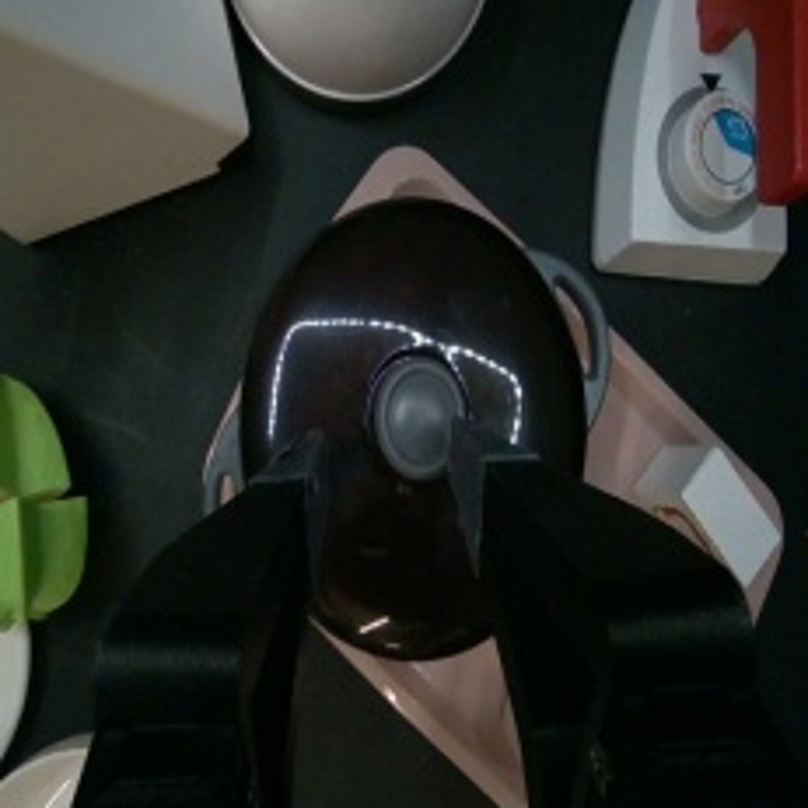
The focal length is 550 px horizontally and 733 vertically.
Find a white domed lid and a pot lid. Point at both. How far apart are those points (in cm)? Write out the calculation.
White domed lid: at (362, 1), depth ~ 21.3 cm
Pot lid: at (400, 414), depth ~ 15.9 cm
Gap in the image plane ~ 11.9 cm
Depth gap = 21.3 - 15.9 = 5.4 cm
Total distance = sqrt(gap in the image plane**2 + depth gap**2) = sqrt(11.9**2 + 5.4**2) = 13.1 cm
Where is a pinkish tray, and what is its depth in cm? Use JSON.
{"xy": [627, 428], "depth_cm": 24.6}
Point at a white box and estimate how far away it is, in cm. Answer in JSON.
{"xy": [57, 99], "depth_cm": 17.0}
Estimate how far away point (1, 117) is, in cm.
16.9
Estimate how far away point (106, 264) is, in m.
0.244
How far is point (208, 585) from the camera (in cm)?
7.9
